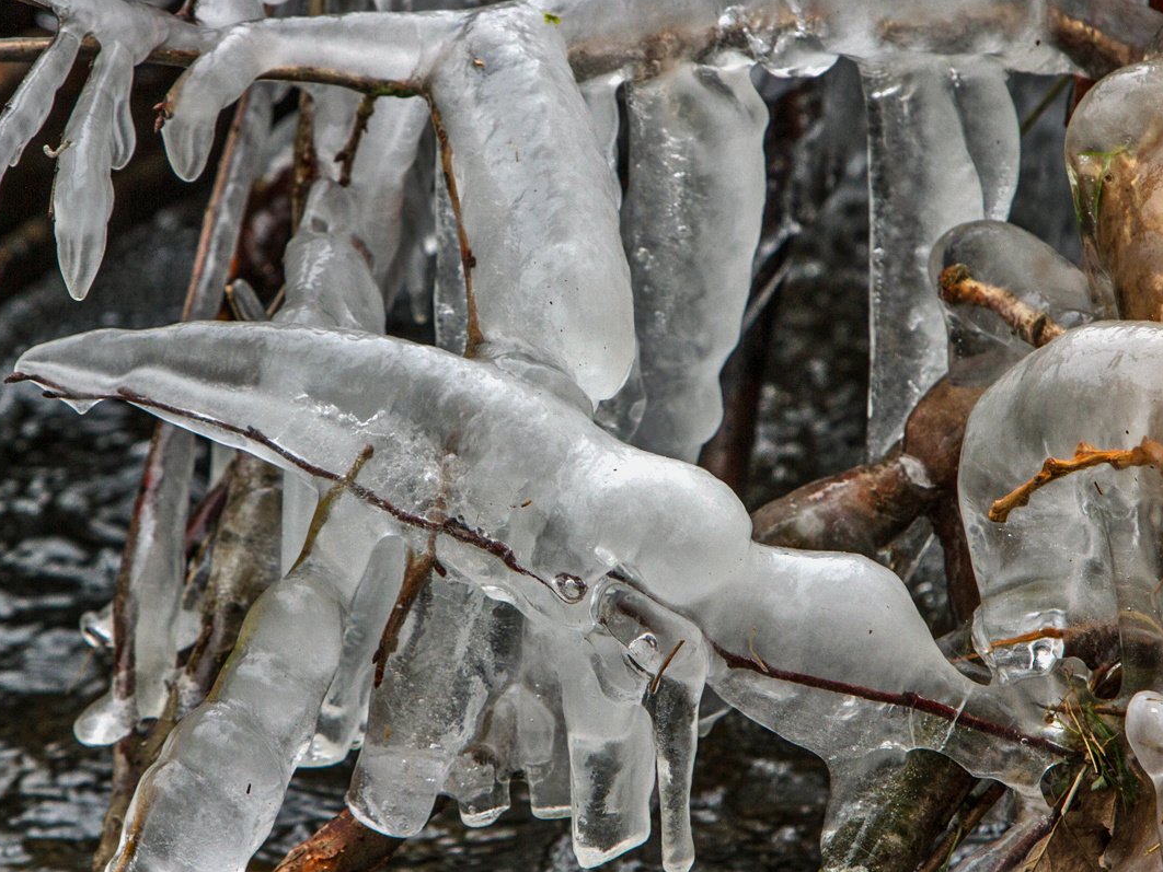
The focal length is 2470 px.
Before I go further, how long is the icicle at <690, 242> (cm)? Digits only.
16.0

How long would a straight line from the ice sheath on branch at <516, 569> to the icicle at <690, 242> be (cm)? Digits only.
22.8

Estimate the actual length of the ice sheath on branch at <516, 569>. (Unit: cm) Digits only.
36.0

The icicle at <690, 242>: how wide (cm)? Digits only.
5.5

